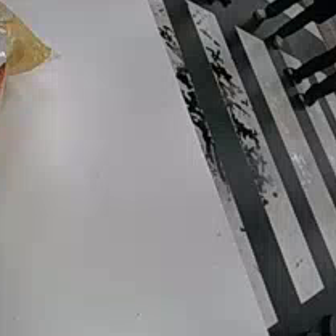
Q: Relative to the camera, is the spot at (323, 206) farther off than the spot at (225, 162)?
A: yes
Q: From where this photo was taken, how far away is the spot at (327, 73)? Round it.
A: approximately 5.2 m
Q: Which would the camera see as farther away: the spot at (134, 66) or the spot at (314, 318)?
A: the spot at (314, 318)
